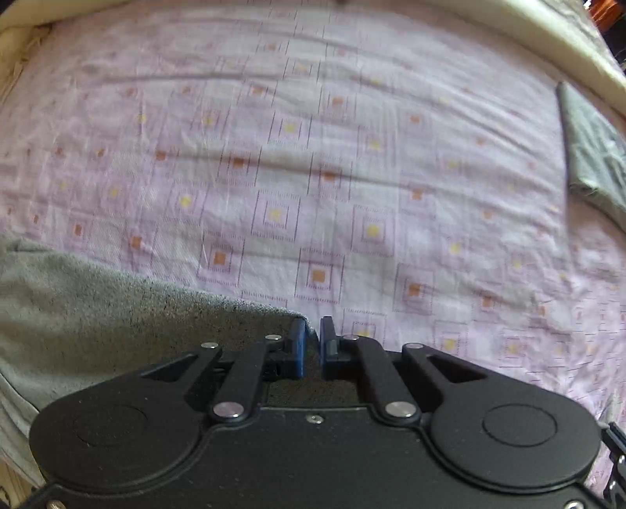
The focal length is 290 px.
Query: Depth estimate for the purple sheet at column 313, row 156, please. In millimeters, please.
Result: I'd say 256 mm.
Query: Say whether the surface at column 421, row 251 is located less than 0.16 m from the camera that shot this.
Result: No
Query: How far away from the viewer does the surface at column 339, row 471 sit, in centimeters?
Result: I'd say 4 cm.
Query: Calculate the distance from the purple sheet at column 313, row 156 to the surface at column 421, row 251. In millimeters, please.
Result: Roughly 130 mm.
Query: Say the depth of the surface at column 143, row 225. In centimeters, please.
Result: 23 cm from the camera.
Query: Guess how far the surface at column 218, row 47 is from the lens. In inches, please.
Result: The depth is 11 in.
